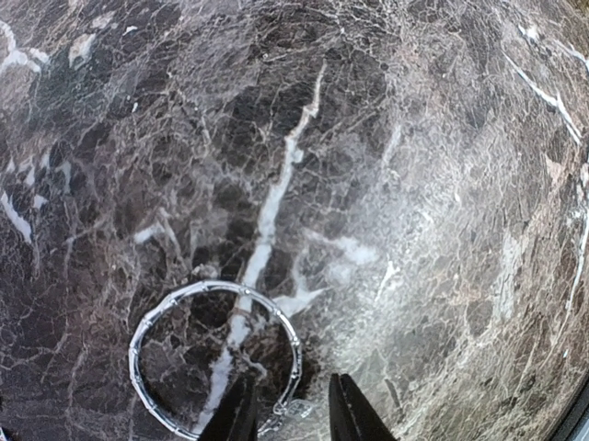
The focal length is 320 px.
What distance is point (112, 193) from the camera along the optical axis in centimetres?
9.9

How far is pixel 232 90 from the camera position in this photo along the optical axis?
10.3cm

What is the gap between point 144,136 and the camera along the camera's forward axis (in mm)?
100

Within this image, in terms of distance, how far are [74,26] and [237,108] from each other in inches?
3.41

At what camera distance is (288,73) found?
0.10 meters

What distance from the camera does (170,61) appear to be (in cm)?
10.0

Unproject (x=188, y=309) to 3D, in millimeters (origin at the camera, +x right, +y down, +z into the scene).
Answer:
(-34, 30, 102)

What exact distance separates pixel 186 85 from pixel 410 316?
11.8 cm

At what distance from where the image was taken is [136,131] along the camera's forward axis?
0.10m

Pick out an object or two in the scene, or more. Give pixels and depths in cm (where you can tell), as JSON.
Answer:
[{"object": "marble table", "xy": [414, 184], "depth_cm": 11.0}, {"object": "silvery bangle", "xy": [216, 285]}]

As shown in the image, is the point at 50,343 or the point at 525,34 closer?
the point at 50,343

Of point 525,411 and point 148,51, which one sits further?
point 525,411

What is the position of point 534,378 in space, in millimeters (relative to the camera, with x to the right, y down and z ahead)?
(134, 85, 119)

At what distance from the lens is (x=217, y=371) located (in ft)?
0.34

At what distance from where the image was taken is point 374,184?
10.8 cm

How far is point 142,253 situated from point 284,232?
0.05m

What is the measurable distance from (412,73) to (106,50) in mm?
122
